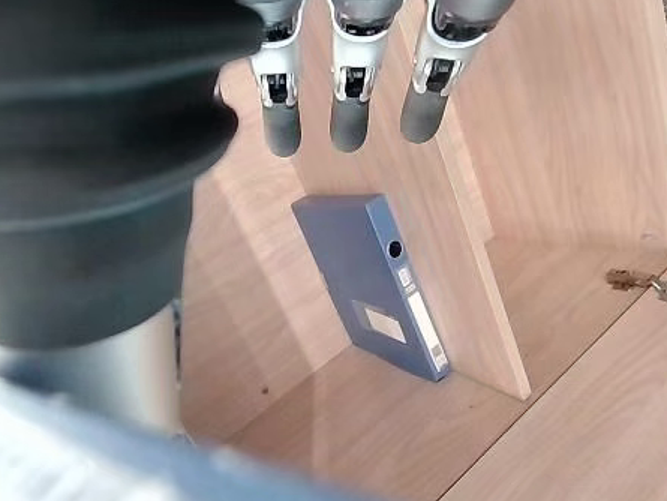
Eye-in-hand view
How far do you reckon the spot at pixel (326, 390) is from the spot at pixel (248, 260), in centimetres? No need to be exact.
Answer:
17 centimetres
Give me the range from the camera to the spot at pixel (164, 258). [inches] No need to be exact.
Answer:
Estimated at 3 inches.
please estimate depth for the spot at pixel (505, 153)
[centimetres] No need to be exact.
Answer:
Looks like 63 centimetres.
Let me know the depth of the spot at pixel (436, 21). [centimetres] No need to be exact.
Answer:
Looks like 13 centimetres.
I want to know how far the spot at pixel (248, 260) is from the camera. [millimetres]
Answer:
492 millimetres from the camera.
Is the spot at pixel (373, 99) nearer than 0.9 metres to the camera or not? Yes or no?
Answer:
Yes.
